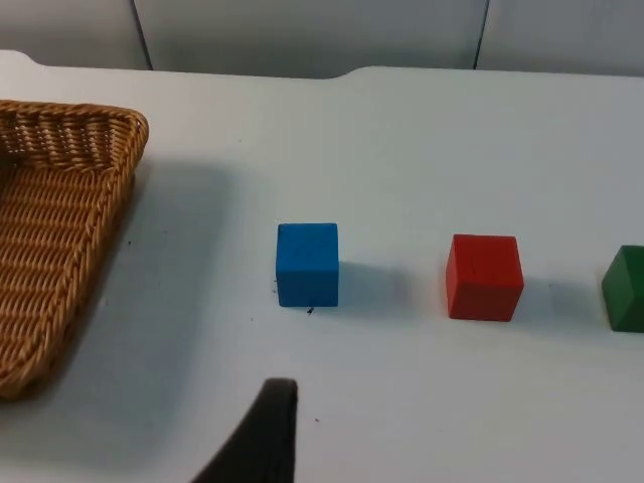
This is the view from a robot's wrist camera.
The camera's distance to the red cube seen at (484, 277) comes out to 46 centimeters.
Measured from the camera, the blue cube seen at (307, 264) is 47 centimeters away.
Depth-wise, of the green cube seen at (625, 289) and the spot at pixel (457, 30), the nearer is the green cube seen at (625, 289).
The range from the camera to the spot at pixel (403, 96) is 68 centimeters.
The distance from the camera to the spot at pixel (458, 65) is 74 centimeters.
From the look of it, the spot at pixel (441, 288) is 52 centimeters from the camera.
